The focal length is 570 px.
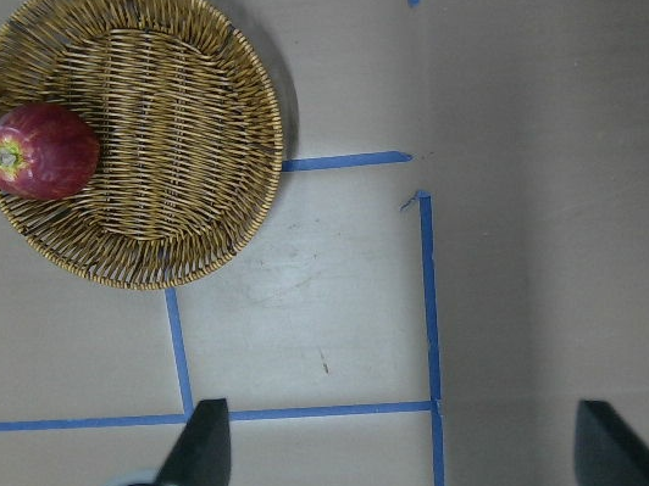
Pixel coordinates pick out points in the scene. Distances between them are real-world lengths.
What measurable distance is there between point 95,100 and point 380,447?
0.406 m

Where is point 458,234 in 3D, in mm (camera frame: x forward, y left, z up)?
(494, -117, 7)

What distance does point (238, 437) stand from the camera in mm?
562

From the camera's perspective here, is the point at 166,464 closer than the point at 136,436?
Yes

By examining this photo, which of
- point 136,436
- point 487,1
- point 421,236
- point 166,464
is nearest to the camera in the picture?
point 166,464

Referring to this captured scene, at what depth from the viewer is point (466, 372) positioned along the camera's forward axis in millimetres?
525

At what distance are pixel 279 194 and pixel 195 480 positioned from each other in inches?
15.40

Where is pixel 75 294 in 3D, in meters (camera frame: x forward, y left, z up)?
(0.539, 0.230, -0.047)

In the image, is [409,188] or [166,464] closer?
[166,464]

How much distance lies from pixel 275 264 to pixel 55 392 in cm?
25.7

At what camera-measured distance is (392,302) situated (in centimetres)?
51.4

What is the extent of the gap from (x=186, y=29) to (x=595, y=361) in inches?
18.00

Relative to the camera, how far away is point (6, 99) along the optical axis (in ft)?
1.550

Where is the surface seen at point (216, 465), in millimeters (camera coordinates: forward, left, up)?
(132, 24, -51)

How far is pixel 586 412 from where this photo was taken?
5.35 inches

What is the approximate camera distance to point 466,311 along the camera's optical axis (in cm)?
51.0

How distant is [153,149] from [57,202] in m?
0.095

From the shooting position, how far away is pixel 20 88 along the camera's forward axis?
1.553ft

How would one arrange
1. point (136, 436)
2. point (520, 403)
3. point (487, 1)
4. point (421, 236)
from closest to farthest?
1. point (487, 1)
2. point (421, 236)
3. point (520, 403)
4. point (136, 436)

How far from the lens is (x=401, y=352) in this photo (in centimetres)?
52.5

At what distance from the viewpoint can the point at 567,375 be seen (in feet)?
1.702

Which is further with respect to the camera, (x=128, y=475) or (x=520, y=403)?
(x=128, y=475)

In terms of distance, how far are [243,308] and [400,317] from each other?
0.473 feet
